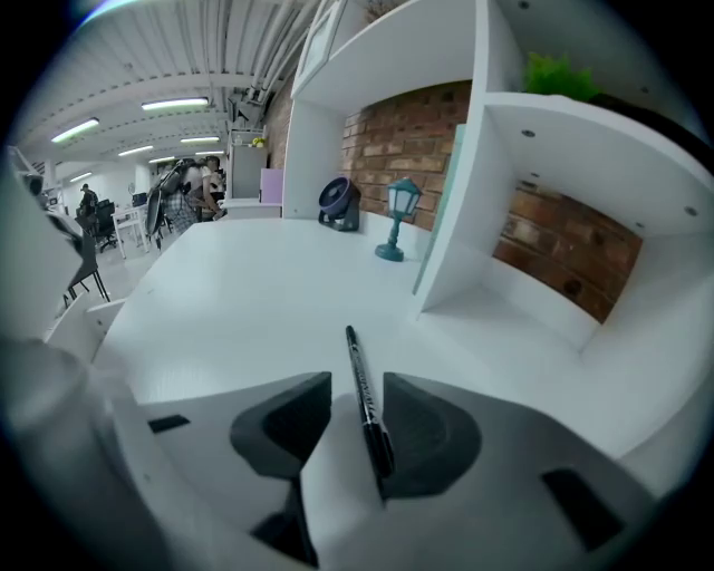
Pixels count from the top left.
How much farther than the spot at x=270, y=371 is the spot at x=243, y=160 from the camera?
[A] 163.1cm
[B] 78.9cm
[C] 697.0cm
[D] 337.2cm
A
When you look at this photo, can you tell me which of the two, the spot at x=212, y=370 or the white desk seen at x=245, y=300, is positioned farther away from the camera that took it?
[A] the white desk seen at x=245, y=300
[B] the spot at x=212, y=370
A
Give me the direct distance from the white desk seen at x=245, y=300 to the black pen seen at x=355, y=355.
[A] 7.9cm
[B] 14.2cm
B
